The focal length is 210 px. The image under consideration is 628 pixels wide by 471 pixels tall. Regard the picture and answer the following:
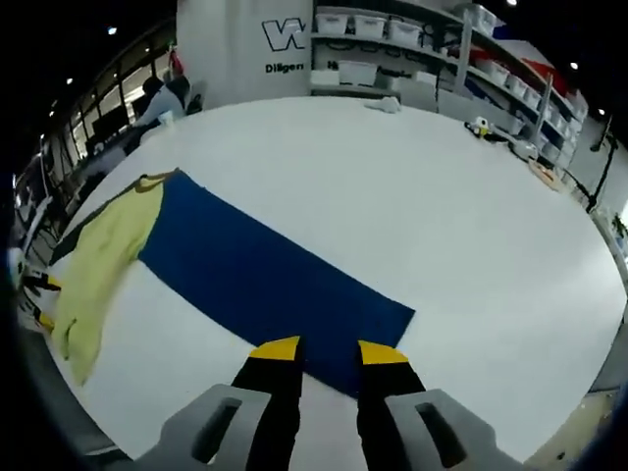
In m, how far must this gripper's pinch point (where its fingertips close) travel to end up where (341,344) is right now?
0.030

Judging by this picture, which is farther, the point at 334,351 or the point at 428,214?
the point at 428,214

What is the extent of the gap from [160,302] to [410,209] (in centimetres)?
31.9

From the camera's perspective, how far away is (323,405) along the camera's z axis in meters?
0.117

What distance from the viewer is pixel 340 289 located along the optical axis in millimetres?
179

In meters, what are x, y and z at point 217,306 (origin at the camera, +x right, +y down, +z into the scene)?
(-0.097, 0.055, 0.164)

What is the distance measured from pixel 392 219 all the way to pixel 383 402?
213 millimetres

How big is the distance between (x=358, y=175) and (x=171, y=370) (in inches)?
13.51

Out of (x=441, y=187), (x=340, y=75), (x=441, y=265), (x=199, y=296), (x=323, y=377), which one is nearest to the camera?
(x=323, y=377)

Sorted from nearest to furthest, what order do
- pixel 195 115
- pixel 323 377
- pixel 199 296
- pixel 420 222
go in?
1. pixel 323 377
2. pixel 199 296
3. pixel 420 222
4. pixel 195 115

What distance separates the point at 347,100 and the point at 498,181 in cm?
71.4

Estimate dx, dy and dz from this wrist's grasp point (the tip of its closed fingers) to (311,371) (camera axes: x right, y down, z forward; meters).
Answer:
(-0.022, 0.038, 0.006)

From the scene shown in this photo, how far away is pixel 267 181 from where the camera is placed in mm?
293

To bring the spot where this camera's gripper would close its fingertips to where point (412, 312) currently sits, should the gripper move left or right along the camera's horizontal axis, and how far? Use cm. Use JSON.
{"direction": "right", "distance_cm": 6.5}

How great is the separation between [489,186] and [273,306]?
455 millimetres

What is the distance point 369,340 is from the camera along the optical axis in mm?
150

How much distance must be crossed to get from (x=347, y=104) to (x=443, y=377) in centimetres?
87.9

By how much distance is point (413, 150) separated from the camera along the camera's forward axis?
0.393 m

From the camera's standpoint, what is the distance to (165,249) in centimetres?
20.1

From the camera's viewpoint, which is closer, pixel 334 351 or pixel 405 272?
pixel 334 351

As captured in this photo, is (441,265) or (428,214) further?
(428,214)

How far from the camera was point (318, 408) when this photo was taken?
115 mm

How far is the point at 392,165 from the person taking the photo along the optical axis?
1.101 feet

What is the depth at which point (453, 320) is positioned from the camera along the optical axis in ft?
0.516

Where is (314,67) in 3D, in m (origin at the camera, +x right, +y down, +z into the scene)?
(-0.126, -2.068, 1.743)

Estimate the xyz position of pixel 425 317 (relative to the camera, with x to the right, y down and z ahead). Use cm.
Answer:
(8.9, 6.4, 16.2)

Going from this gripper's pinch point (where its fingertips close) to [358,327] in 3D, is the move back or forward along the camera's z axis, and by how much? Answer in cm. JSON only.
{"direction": "forward", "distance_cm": 3.0}
